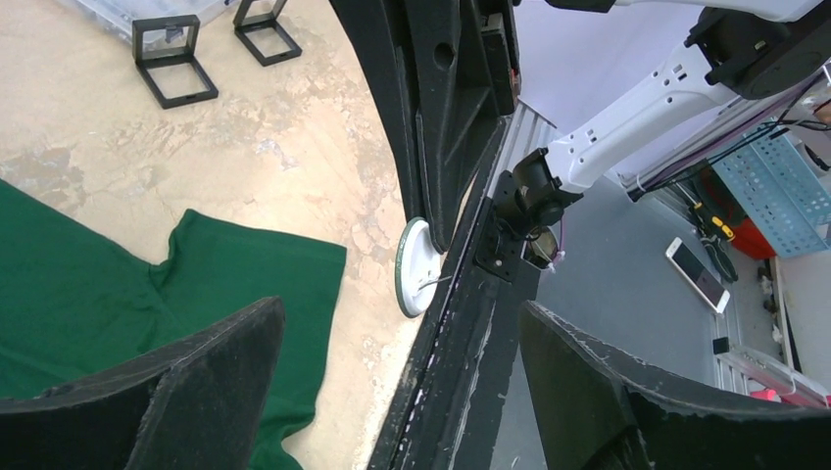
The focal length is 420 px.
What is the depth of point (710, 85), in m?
0.411
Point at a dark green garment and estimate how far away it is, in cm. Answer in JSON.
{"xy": [96, 305], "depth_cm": 39.2}
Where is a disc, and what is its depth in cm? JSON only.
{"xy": [416, 255], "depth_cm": 17.6}
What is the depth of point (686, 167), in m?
0.807
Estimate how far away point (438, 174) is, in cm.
17.9
